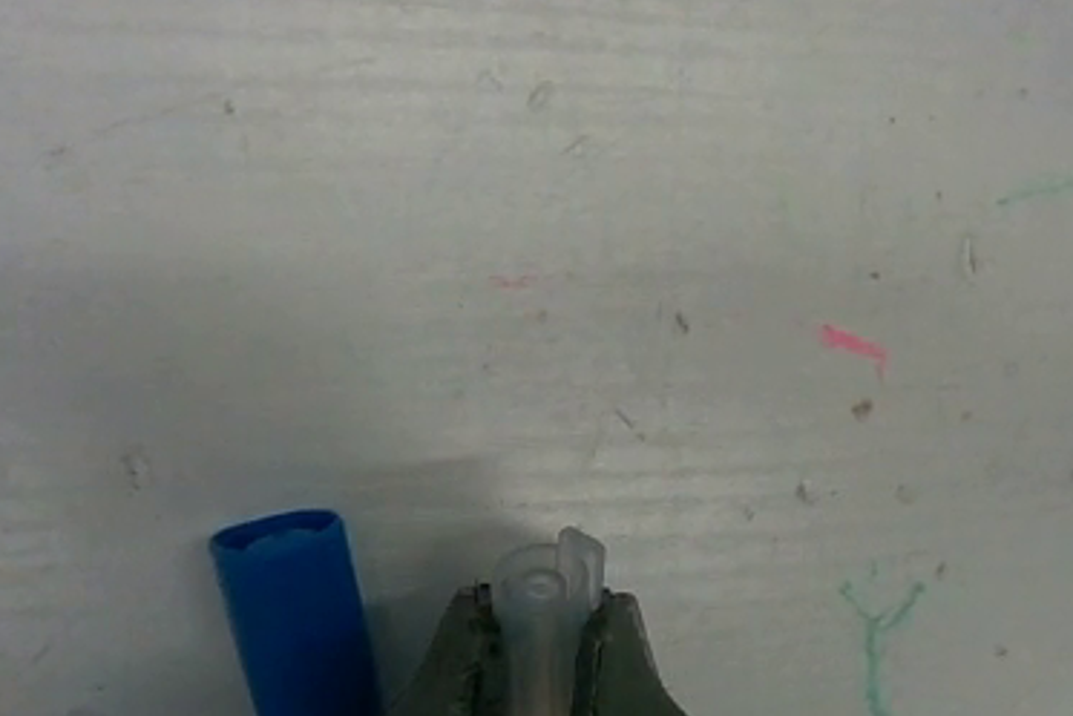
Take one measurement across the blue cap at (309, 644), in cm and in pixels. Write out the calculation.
Actual size ≈ 1.5 cm
Edges: (242, 661), (367, 630)
Size in the image = √((367 − 242)² + (661 − 630)²) = 129 px
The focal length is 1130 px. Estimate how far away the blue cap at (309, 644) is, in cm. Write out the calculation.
Distance = focal length × actual size / size in the image = 1130 × 1.5 / 129 = 13.1 cm
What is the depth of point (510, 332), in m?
0.15
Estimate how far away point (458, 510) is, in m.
0.15
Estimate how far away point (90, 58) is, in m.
0.12
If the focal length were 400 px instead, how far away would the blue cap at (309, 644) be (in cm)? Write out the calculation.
Distance = focal length × actual size / size in the image = 400 × 1.5 / 129 = 4.7 cm
